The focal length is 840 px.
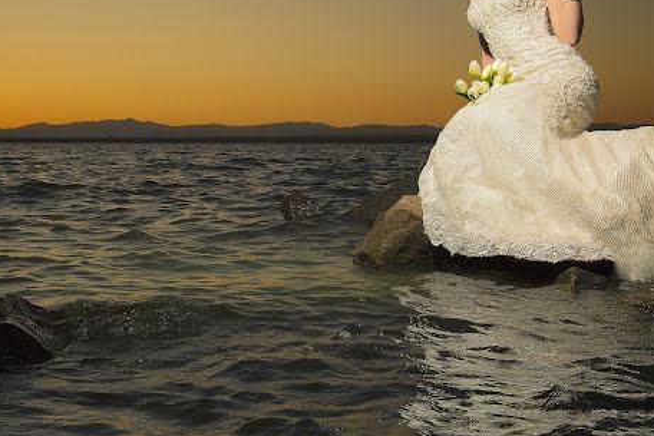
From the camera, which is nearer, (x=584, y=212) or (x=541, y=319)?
(x=541, y=319)

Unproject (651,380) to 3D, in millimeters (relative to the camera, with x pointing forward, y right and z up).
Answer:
(5185, 1873, -942)

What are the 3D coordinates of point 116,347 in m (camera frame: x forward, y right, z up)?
(6.04, -1.54, -0.95)

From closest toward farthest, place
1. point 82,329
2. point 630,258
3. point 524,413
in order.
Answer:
point 524,413, point 82,329, point 630,258

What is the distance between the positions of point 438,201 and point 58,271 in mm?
4352

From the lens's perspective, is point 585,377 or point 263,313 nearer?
point 585,377

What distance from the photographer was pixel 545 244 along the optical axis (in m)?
8.55

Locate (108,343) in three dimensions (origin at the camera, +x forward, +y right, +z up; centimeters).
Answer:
(617, -164, -94)

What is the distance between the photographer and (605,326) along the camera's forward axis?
261 inches

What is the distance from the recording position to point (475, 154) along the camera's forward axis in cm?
905

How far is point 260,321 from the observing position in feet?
22.6

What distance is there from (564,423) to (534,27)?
5.85 meters

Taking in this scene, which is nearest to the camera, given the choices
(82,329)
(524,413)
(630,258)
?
(524,413)

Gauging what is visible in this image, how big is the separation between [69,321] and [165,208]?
1154 cm

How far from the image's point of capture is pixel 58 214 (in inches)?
649

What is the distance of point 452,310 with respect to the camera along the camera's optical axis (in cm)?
729

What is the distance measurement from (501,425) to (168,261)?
259 inches

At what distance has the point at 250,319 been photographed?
23.0 ft

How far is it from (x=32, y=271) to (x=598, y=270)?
607 centimetres

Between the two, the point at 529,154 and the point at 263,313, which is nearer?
the point at 263,313

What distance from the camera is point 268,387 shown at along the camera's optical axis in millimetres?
5024

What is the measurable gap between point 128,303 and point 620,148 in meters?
5.04

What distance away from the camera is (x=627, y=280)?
334 inches
